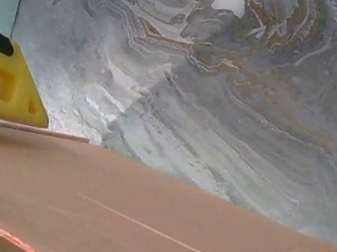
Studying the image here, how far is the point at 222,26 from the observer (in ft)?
0.800

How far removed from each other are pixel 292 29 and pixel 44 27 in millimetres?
176

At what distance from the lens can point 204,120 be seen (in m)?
0.235

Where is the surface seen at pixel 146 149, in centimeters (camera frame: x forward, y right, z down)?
(25.0, -1.1, 1.3)

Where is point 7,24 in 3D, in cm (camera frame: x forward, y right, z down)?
(33.1, -11.0, -7.0)

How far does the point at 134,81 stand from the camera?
0.267 m

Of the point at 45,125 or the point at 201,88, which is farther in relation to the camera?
the point at 201,88

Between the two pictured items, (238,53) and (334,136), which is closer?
(334,136)

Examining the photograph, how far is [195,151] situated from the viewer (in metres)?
0.234

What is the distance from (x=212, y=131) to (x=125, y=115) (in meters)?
0.059

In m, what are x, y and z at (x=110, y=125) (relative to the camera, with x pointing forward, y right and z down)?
(0.268, -0.033, 0.000)

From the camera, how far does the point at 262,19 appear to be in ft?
0.761

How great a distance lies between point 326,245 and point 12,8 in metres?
0.269

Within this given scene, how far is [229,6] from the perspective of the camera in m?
0.245

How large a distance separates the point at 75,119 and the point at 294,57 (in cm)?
14.0

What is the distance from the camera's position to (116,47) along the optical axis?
0.281 metres

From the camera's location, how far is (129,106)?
264mm

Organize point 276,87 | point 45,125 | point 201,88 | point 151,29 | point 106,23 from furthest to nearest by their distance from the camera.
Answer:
point 106,23 → point 151,29 → point 201,88 → point 276,87 → point 45,125

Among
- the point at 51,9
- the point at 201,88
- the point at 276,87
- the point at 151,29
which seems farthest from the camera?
the point at 51,9

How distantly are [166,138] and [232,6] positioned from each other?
81 mm

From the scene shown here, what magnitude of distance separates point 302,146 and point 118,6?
0.499ft

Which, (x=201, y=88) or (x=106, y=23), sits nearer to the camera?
(x=201, y=88)

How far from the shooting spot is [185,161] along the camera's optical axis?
0.236m
